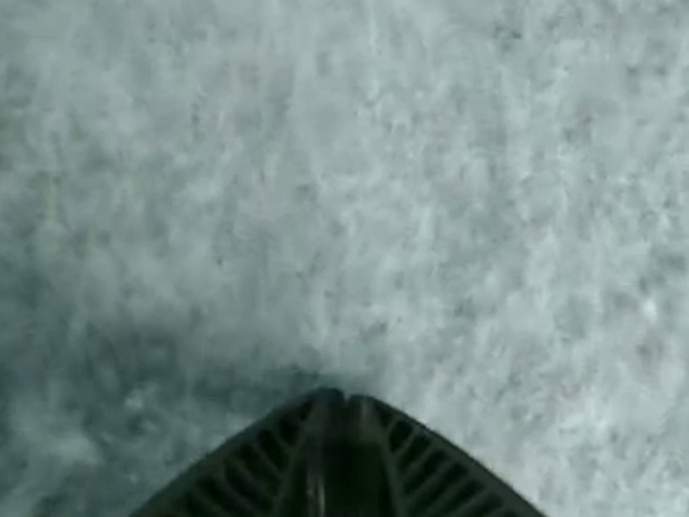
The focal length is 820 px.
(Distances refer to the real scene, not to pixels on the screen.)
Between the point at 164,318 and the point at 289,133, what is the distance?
33 millimetres

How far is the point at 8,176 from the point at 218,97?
32 millimetres

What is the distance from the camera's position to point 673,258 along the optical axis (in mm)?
121

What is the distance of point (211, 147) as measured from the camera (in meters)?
0.12

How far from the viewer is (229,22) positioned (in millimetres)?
123

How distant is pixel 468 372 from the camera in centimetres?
12.1

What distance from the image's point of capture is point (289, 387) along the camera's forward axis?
0.12 m

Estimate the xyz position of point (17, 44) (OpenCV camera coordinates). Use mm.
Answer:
(-47, -31, 123)

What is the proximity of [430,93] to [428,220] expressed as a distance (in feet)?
0.06

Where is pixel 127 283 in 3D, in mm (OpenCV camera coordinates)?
(-31, 4, 121)

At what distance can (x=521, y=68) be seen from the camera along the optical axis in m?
0.12

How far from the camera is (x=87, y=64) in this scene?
123 millimetres

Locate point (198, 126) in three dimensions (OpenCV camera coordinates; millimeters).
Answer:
(-21, -20, 122)

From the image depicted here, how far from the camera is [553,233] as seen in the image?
12.2 centimetres

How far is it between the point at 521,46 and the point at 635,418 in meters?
0.06

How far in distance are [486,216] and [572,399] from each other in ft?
0.10

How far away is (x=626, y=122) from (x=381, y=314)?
4.8cm

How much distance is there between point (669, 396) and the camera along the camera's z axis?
120mm
